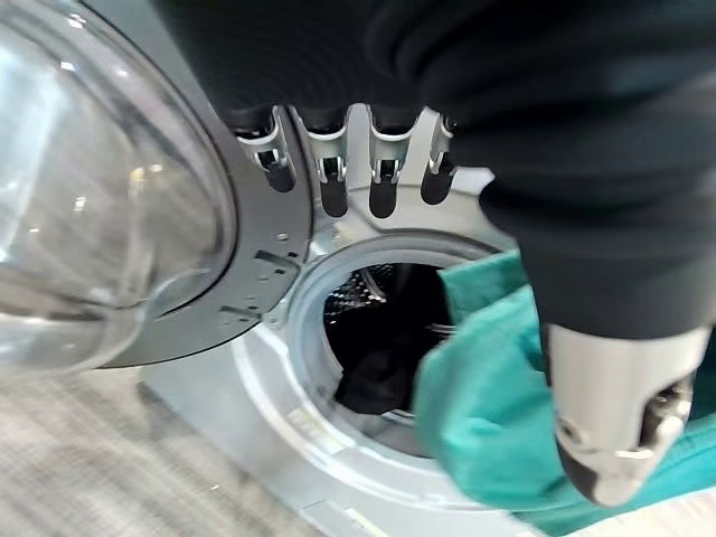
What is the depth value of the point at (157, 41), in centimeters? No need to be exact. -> 21
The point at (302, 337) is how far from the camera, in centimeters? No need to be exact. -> 46
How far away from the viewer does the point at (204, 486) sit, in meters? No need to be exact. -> 0.58
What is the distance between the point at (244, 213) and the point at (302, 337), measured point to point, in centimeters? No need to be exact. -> 21
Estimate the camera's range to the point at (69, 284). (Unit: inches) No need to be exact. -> 12
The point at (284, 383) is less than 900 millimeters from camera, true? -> yep
